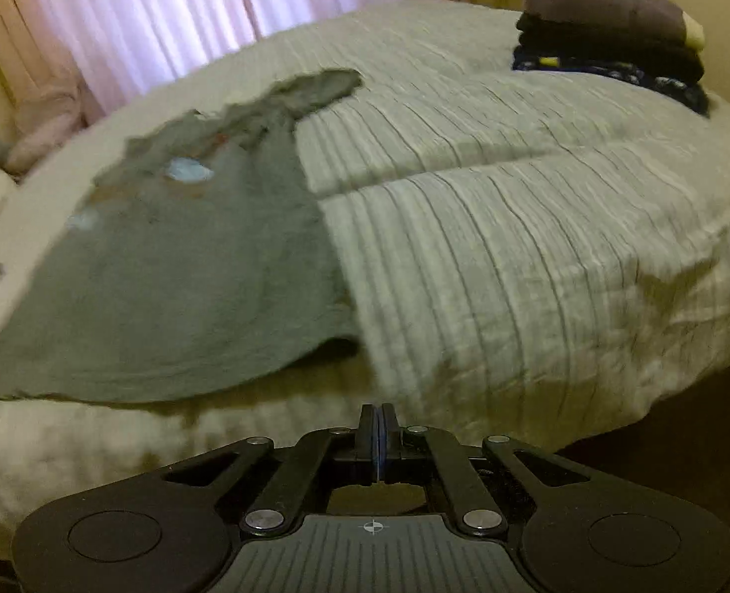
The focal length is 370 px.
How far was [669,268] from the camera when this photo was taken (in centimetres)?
17.1

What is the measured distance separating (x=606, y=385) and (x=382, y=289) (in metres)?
0.144

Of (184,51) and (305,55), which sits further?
(184,51)

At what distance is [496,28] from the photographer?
0.630m

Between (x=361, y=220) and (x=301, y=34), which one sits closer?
(x=361, y=220)

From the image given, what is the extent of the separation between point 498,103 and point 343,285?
0.904 ft

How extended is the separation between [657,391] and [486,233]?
177 mm

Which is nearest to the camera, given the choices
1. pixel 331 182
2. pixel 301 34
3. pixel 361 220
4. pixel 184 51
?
pixel 361 220

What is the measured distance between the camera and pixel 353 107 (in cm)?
36.9

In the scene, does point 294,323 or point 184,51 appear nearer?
point 294,323

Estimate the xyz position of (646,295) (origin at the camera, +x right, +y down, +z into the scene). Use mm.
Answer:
(165, -4, 172)

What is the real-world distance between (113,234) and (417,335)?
13.08 inches

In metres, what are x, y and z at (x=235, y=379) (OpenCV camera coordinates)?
(-0.065, 0.040, 0.174)

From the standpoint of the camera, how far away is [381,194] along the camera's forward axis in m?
0.228

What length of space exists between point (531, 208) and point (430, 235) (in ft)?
0.221

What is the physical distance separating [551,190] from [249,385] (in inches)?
8.59

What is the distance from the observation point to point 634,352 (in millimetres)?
184

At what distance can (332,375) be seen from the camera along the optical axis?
17.0 cm

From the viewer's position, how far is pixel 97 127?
3.563ft

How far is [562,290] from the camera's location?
17.1cm

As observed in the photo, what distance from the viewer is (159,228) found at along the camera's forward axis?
0.972 feet

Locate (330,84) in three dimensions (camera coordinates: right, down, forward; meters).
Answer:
(-0.051, -0.306, 0.471)

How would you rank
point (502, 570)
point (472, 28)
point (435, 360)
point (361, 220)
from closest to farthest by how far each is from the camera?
point (502, 570), point (435, 360), point (361, 220), point (472, 28)
